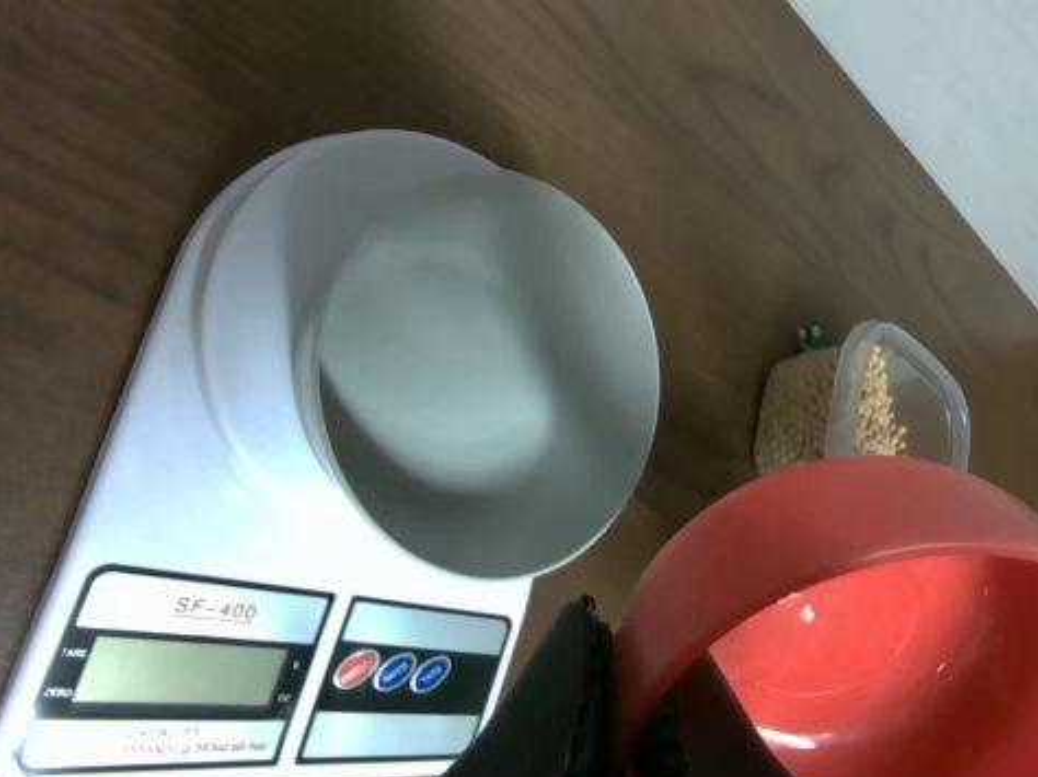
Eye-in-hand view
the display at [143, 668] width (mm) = 18
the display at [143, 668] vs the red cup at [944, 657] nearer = red cup
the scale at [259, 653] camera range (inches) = 9
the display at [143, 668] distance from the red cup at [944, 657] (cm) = 21
